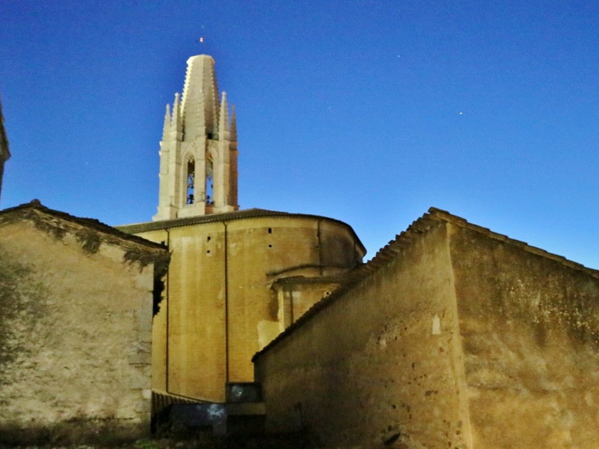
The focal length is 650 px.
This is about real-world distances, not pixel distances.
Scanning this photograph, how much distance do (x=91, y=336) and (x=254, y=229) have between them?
21.8m

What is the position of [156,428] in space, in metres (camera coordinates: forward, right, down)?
(13.51, -2.94, 4.19)

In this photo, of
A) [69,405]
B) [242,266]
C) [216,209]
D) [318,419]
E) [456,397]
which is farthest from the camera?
[216,209]

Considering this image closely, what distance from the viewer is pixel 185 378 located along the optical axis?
3152cm

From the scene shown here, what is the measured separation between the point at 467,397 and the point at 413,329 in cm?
177

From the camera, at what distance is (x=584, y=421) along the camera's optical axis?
9856 mm

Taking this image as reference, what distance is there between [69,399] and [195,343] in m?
21.0

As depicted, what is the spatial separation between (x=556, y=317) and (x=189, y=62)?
166ft

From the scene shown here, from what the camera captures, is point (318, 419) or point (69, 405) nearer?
point (69, 405)

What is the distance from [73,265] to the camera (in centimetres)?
1194

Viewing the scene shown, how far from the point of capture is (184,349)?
32177 millimetres

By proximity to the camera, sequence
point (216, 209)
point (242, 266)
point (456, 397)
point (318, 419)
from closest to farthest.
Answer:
1. point (456, 397)
2. point (318, 419)
3. point (242, 266)
4. point (216, 209)

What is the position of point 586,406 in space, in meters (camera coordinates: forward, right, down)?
(9.96, 4.41, 2.80)

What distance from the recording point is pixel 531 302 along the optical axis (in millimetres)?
10252

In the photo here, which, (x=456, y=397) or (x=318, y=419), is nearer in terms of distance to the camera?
(x=456, y=397)

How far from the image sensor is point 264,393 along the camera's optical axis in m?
21.2

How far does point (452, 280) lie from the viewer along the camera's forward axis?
9.81 m

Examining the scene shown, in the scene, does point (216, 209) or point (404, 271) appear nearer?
point (404, 271)

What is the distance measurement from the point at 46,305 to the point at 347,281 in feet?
18.5

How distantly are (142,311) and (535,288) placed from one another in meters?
6.95

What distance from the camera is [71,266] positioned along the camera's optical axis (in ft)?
39.1

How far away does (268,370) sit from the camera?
21054 millimetres

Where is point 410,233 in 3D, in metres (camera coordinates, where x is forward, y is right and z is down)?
(10.82, 1.84, 0.14)
